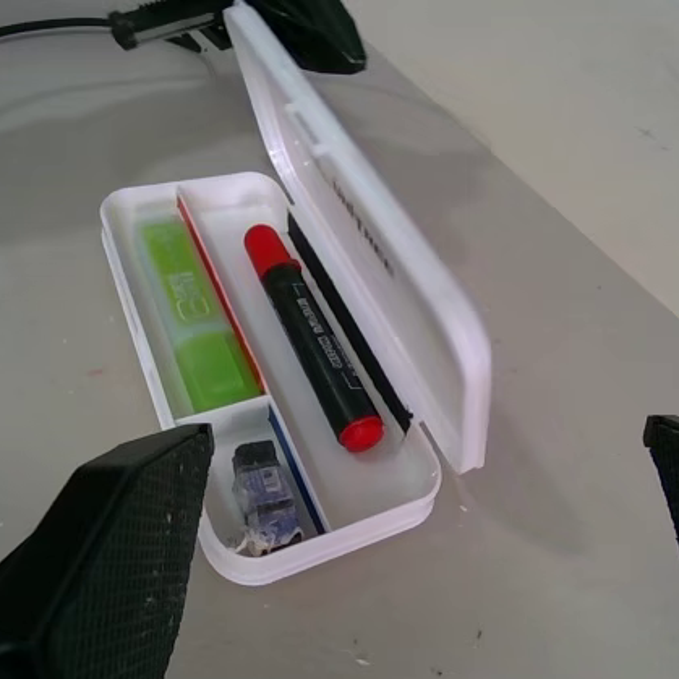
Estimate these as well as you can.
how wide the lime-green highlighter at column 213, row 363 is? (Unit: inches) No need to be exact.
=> Close to 1 in.
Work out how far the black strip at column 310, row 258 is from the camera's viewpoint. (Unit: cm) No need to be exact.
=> The camera is 29 cm from the black strip at column 310, row 258.
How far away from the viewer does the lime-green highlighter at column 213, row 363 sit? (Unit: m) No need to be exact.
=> Somewhere near 0.24 m.
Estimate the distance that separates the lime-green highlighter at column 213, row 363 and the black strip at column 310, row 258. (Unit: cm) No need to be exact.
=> Close to 8 cm.
